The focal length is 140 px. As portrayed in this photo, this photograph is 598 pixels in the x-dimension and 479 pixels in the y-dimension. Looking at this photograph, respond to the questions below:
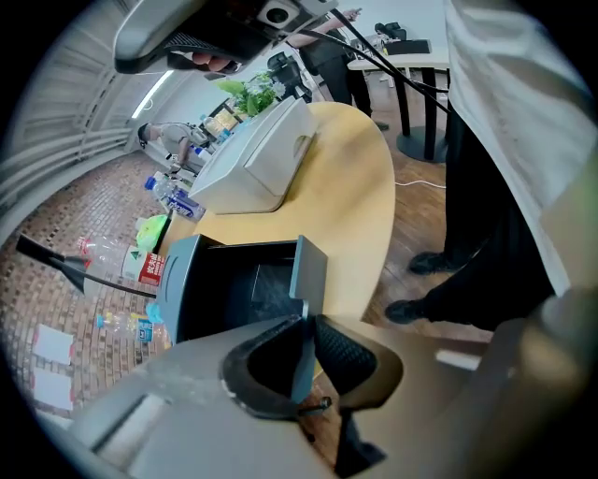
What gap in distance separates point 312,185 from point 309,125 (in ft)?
0.410

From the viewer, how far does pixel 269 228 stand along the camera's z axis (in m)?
0.190

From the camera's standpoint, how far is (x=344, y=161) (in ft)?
0.529

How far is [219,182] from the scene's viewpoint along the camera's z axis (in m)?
0.160

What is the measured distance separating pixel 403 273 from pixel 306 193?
84.3 cm

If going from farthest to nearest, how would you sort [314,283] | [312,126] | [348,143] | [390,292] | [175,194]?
[390,292], [175,194], [312,126], [348,143], [314,283]

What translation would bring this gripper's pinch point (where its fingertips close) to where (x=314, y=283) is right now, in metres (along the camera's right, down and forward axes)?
(0.002, -0.019, 0.000)

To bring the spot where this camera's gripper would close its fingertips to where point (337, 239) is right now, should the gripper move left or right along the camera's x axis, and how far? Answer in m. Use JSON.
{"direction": "right", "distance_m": 0.026}

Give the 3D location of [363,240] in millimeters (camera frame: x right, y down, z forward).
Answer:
(54, 0, 116)

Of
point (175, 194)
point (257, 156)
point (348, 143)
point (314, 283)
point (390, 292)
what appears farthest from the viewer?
point (390, 292)

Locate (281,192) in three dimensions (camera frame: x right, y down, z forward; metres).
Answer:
(-0.026, -0.064, 0.180)

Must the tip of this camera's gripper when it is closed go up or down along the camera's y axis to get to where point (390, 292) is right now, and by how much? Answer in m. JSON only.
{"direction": "down", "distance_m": 0.249}

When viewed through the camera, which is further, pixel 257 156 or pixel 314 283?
pixel 257 156

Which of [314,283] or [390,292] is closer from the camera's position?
[314,283]

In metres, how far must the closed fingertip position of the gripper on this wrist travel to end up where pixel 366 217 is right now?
0.091

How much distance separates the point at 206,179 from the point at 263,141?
135 mm

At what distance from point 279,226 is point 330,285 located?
0.328ft

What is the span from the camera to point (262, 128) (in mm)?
147

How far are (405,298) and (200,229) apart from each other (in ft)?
3.314

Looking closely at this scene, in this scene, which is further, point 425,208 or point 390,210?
point 425,208

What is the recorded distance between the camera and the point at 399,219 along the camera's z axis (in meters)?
0.832

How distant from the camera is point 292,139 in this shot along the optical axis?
0.580 feet

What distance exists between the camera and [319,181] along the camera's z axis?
17.2 cm

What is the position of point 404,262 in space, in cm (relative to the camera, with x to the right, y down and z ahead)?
(61.6, 13.0, 73.4)

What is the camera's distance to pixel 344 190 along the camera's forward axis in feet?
0.477

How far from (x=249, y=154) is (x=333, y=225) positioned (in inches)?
4.87

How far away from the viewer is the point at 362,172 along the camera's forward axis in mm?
141
